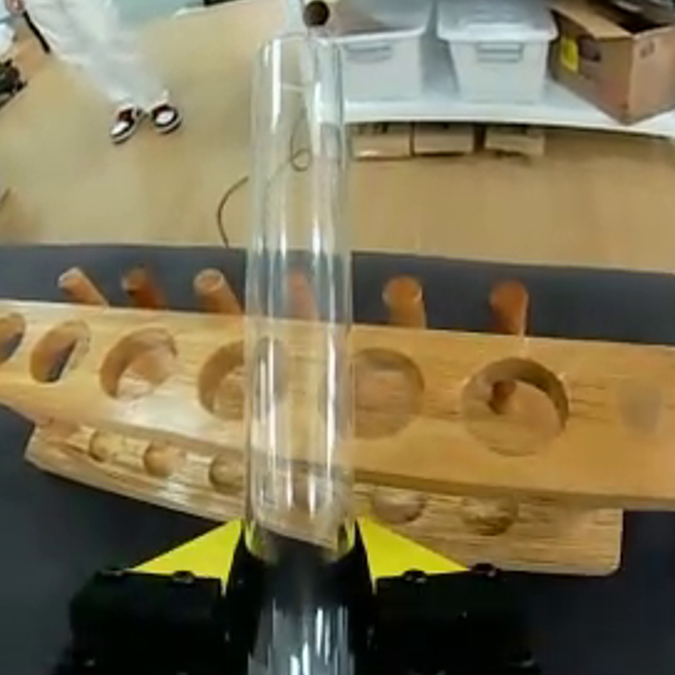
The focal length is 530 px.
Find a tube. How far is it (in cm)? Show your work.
Position in the image: (301, 251)
Edge pixels: (246, 465), (348, 465)
Apparent size = 348 - 246 = 102 px
Actual size ~ 2.1 cm
Distance = focal length * actual size / apparent size = 530 * 2.1 / 102 = 10.9 cm
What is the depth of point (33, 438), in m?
0.212
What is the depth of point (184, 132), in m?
1.916
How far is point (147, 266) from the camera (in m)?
0.280
